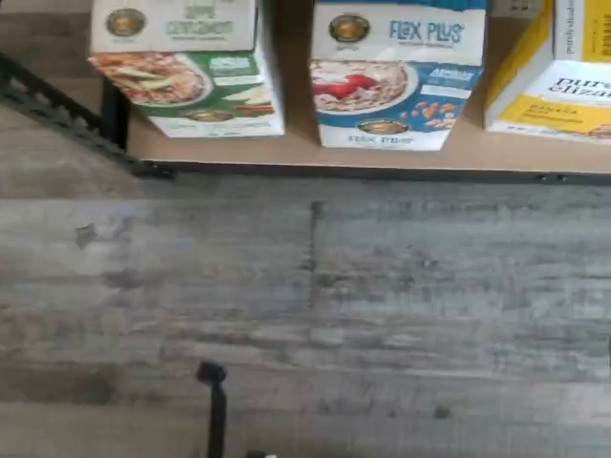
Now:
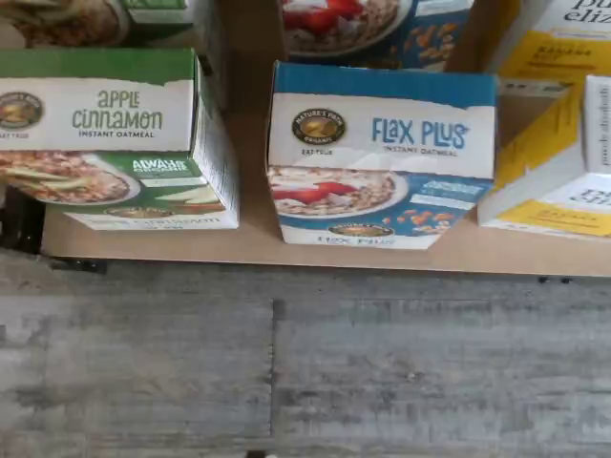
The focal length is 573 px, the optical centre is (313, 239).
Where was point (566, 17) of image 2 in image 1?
out of view
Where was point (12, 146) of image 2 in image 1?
[124, 49]
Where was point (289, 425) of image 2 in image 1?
[326, 302]
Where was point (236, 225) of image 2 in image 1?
[282, 132]
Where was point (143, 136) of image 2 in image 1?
[218, 40]
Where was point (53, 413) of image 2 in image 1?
[135, 293]
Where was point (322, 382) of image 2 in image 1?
[352, 269]
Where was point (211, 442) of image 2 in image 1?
[262, 316]
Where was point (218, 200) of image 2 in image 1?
[269, 102]
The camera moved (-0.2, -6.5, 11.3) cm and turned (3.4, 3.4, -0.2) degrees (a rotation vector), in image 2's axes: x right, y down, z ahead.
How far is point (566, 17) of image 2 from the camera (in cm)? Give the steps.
Same point in image 1: out of view, so can't triangulate
Estimated depth ≈ 39.0 cm
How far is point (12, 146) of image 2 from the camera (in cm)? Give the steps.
Same point in image 1: (124, 49)
Lens distortion: small
With the camera's turn undone = (124, 49) rotated by (-3.4, -3.4, 0.2) degrees = (90, 82)
Parallax in x = 90 − 12 = 78 px
Pixels from centre = 90 − 313 = -223 px
Depth = (focal length × move right − pixels from centre × move ahead) / parallax = (573 × (-0.2) − (-223) × 11.3) / 78 = (-114.6 − (-2519.9)) / 78 = 2405.3 / 78 = 30.8 cm
